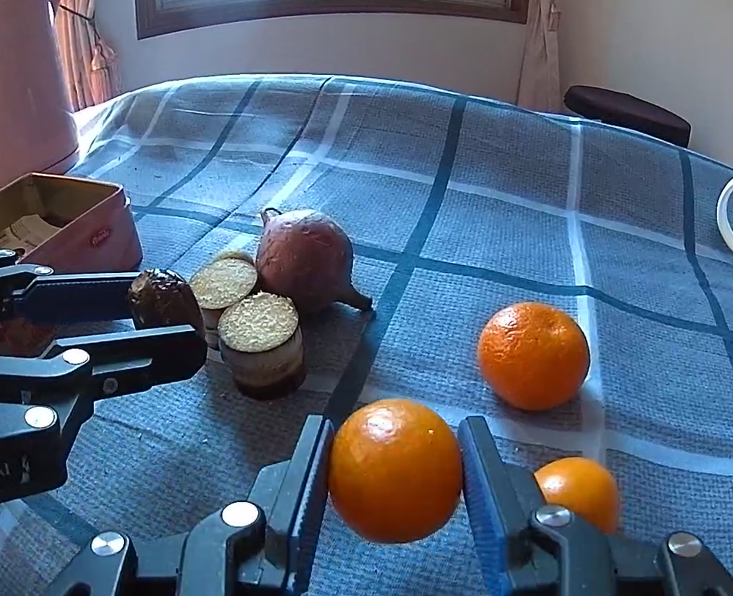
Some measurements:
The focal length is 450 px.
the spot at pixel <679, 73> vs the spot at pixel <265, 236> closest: spot at pixel <265, 236>
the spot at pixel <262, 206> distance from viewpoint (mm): 307
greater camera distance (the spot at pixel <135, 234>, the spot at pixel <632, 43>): spot at pixel <632, 43>
